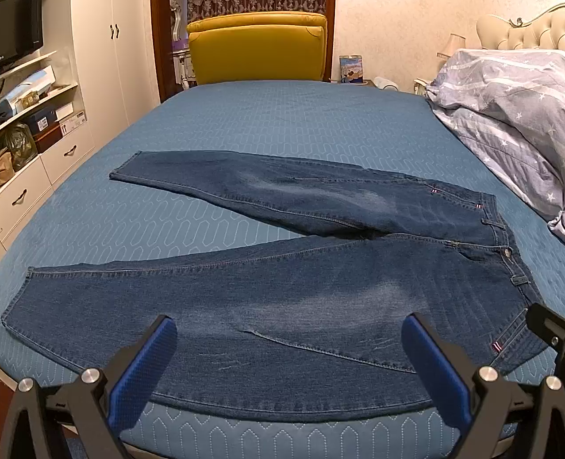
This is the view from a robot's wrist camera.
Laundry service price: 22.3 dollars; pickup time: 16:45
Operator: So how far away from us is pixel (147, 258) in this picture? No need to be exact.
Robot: 435 millimetres.
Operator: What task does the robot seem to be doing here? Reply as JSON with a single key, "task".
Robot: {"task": "folding a pair of jeans"}
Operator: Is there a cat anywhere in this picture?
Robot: No, there is no cat in the picture.
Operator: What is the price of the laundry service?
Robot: 22.3 dollars
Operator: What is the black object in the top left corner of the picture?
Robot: It looks like part of a television or other screen.
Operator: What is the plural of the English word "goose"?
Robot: The plural of "goose" is "geese".
